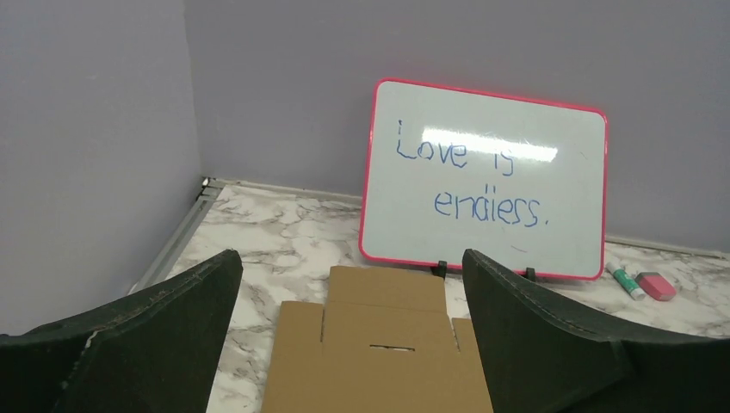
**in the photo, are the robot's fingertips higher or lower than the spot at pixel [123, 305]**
higher

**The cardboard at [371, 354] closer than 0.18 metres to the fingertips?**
no

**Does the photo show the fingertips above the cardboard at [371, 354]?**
yes

